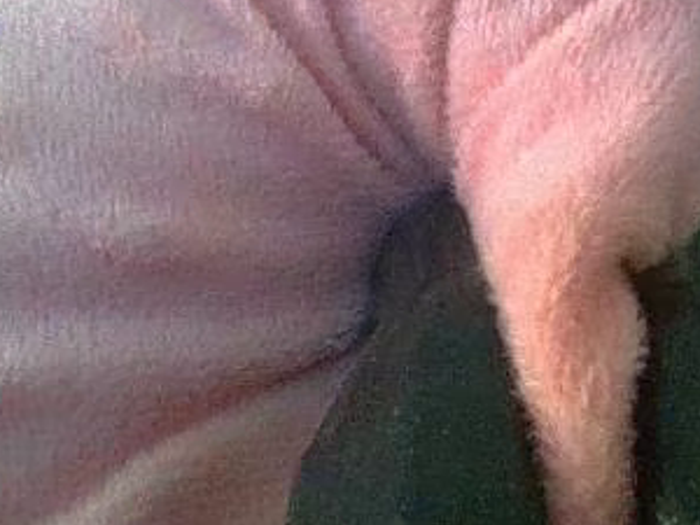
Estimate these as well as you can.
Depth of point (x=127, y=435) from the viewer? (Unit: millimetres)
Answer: approximately 88 mm
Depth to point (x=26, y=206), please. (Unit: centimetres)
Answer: approximately 9.2 cm
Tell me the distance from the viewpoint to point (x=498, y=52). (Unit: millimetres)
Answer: approximately 87 mm
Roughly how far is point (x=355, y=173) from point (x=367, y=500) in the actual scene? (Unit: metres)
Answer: approximately 0.046 m
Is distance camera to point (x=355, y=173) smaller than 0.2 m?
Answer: yes
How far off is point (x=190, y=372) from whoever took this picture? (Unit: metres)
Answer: approximately 0.093 m
